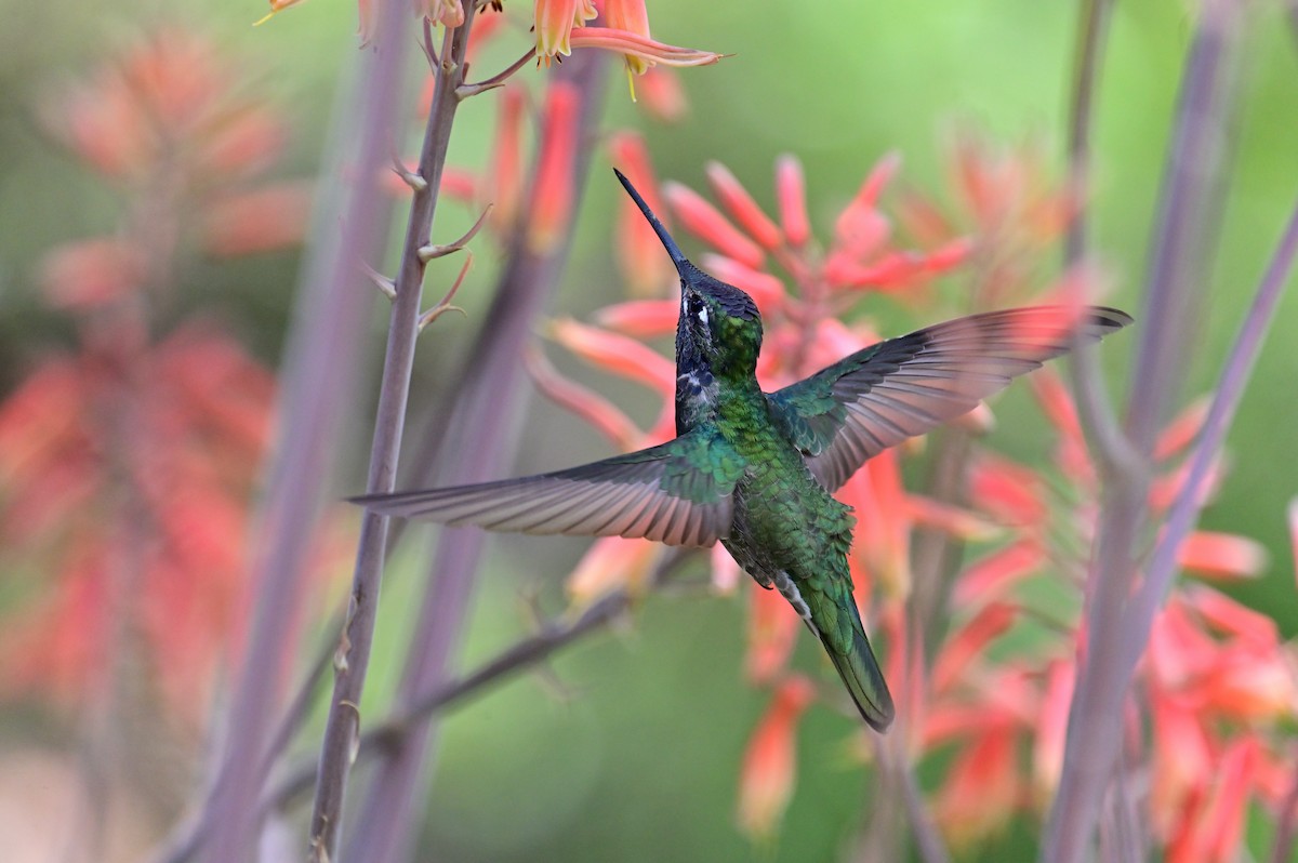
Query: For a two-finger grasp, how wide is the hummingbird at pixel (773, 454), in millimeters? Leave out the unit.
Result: 148
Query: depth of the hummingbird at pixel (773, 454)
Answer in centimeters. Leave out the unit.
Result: 41.8
